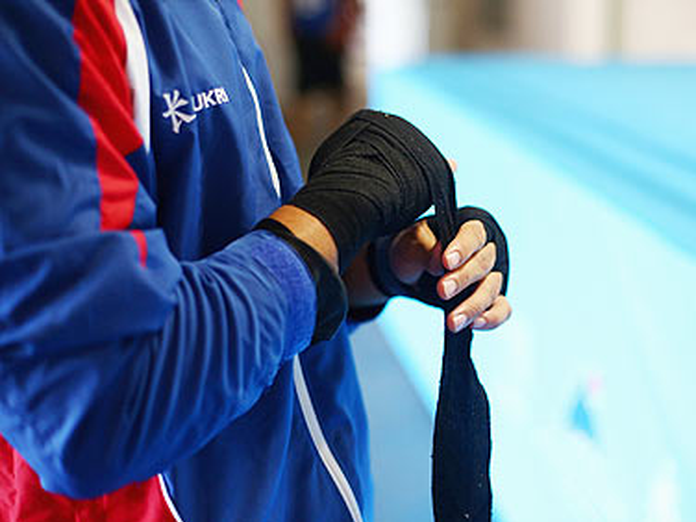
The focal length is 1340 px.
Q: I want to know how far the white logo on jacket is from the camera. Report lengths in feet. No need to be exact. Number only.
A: 4
